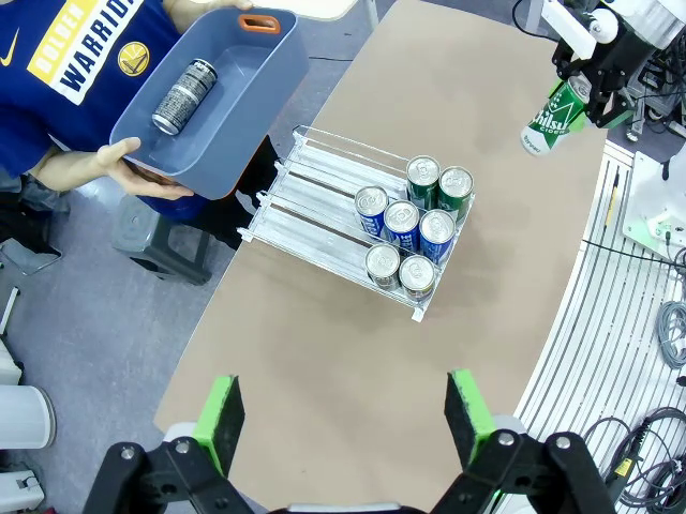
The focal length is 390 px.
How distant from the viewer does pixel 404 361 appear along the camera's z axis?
2.085 feet

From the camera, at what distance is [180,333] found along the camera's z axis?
1.68 metres

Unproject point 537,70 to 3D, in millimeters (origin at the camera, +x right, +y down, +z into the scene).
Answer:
(441, -433, 727)

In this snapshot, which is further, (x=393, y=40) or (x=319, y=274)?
(x=393, y=40)

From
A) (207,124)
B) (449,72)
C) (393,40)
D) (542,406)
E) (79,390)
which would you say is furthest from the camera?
(79,390)

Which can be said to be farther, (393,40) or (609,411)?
(393,40)

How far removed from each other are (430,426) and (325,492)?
22.1 cm

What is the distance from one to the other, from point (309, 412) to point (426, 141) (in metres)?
0.56

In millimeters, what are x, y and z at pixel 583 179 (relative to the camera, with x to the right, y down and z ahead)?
(474, -160, 650)

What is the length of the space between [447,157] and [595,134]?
34.3cm

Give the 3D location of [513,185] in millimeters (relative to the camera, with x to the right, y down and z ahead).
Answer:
(322, -141, 674)

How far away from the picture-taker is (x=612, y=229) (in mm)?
743

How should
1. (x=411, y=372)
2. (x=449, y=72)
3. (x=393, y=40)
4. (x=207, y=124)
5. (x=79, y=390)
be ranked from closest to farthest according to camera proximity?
(x=207, y=124) < (x=411, y=372) < (x=449, y=72) < (x=393, y=40) < (x=79, y=390)

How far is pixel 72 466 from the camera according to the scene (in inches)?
62.27

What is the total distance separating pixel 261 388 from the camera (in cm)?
66.9

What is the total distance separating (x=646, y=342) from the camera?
2.162ft

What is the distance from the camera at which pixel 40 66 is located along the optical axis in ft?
1.28

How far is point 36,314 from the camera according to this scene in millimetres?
1886

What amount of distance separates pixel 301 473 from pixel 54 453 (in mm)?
2082

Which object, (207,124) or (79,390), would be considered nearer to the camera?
(207,124)

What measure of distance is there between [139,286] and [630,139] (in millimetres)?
2600

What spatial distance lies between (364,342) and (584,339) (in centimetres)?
47.6

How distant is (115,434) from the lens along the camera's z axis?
1.59 m
